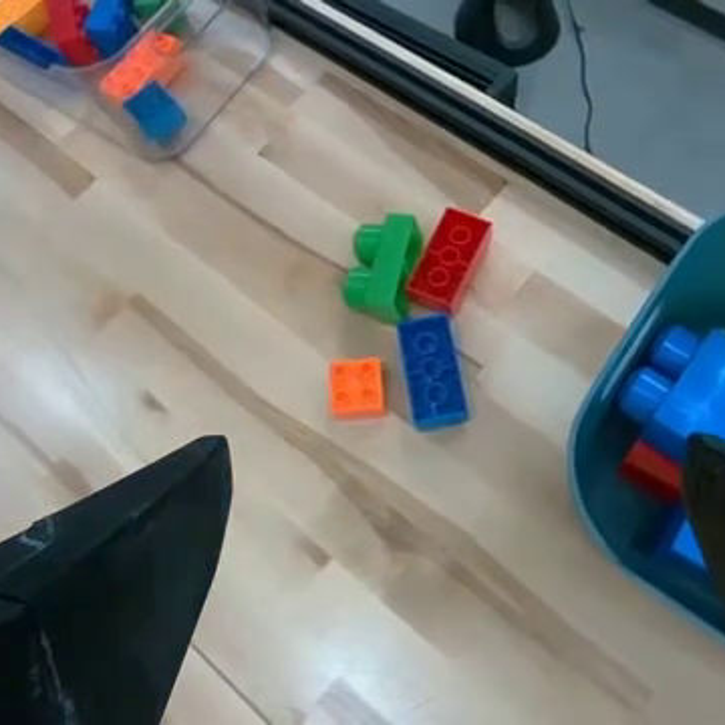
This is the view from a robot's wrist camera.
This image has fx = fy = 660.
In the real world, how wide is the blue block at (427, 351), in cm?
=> Around 3.2 centimetres across.
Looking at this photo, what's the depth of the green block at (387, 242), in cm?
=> 40.8 centimetres, roughly.
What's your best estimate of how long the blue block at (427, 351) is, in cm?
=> It's 6.8 centimetres long.
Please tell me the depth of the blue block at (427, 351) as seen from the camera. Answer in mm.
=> About 392 millimetres from the camera.
